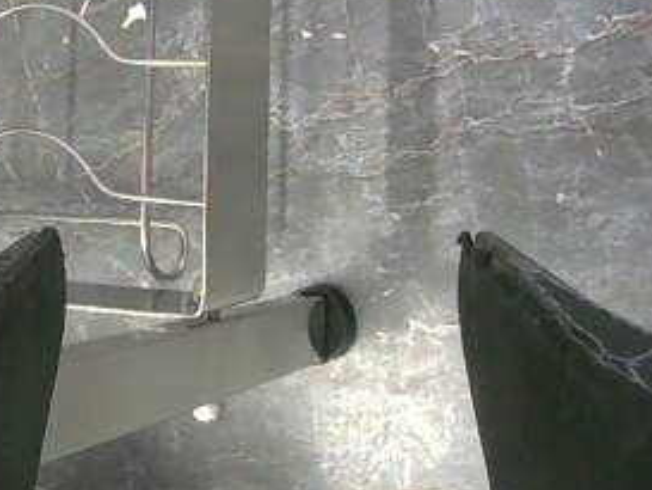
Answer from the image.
Estimate the true distance between point (235, 409) and point (622, 436). A rough figure will do.
23 centimetres
Could you check if point (634, 278) is closer to the camera than 40 centimetres?
yes
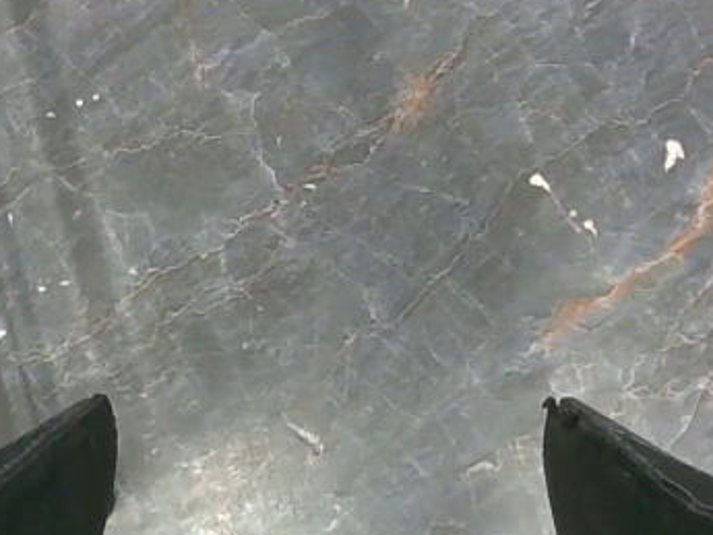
Estimate the true distance between point (625, 77) and point (230, 358). A rough figure will do.
18 centimetres
Could you check if point (707, 319) is closer to the camera than 10 centimetres?
no
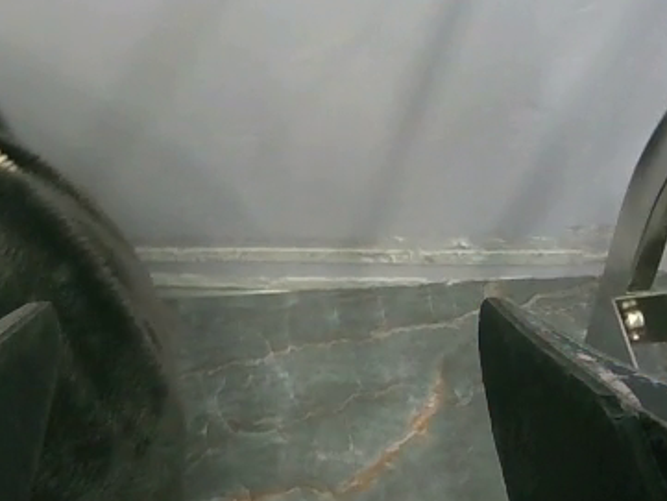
Estimate the true distance between point (93, 442) and point (640, 113). A rough figure will do.
25 centimetres
Could you check if point (350, 483) is closer to the camera than 47 centimetres?
yes
